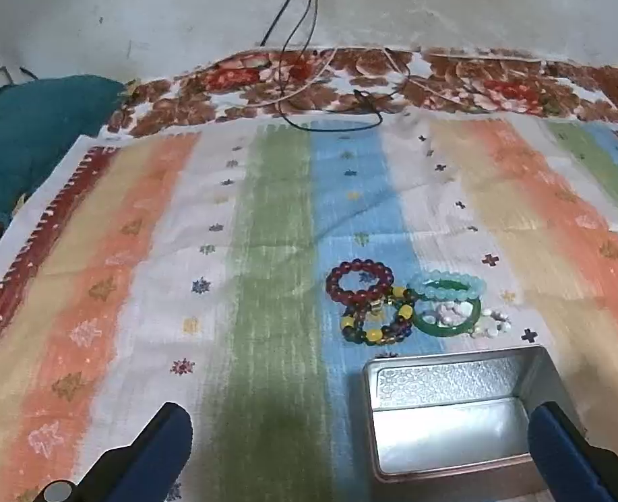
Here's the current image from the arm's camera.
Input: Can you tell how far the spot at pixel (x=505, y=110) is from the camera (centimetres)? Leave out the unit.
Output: 84.0
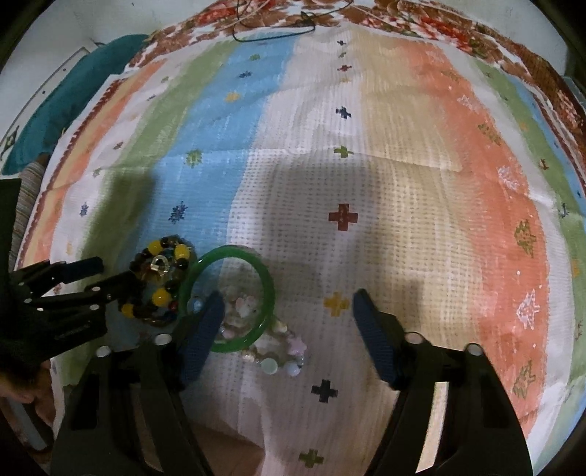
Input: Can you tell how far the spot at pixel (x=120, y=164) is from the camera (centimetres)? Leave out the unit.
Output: 22.6
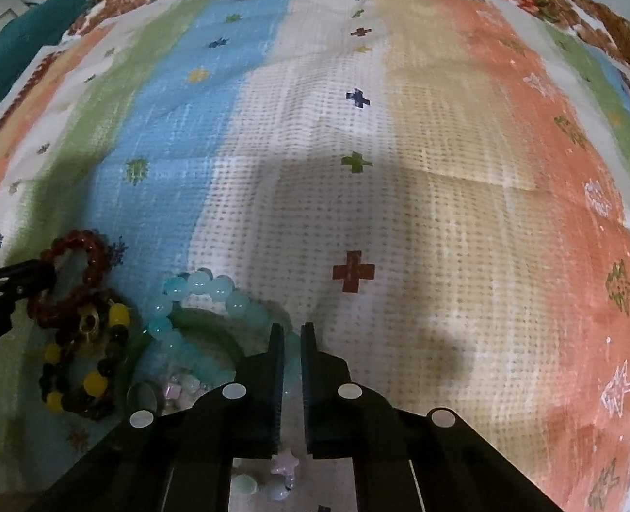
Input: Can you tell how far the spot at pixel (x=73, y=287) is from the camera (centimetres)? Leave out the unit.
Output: 14.4
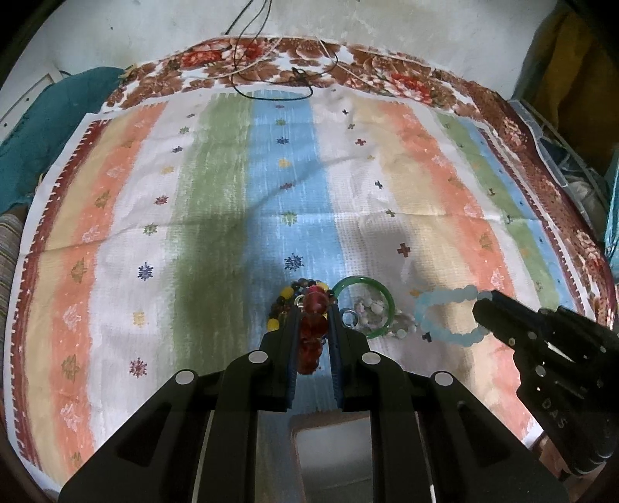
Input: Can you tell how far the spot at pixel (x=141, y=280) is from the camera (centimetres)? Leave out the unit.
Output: 22.9
